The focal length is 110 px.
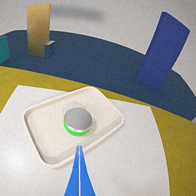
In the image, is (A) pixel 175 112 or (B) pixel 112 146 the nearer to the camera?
(B) pixel 112 146

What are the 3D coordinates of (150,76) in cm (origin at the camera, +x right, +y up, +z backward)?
(110.1, 45.0, -204.0)

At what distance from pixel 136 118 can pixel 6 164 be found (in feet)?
1.532

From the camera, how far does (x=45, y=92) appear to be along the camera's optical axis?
1.220ft

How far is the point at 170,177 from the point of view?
26.3 cm

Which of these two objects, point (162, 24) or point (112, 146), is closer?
point (112, 146)

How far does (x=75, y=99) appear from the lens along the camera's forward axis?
38.8cm

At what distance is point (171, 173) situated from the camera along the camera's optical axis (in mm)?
275

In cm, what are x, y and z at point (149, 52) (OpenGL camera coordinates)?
(98.5, 84.0, -174.0)

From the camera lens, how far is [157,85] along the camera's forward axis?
2.157 m

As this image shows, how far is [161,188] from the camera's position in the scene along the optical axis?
228 millimetres

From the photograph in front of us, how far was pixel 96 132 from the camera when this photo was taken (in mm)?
317

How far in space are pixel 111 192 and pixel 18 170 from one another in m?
0.247

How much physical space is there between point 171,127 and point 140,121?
21.3 cm

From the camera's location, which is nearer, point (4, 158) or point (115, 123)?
point (4, 158)

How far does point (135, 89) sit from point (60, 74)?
1.317 metres

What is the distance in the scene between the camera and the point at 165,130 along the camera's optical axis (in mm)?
418
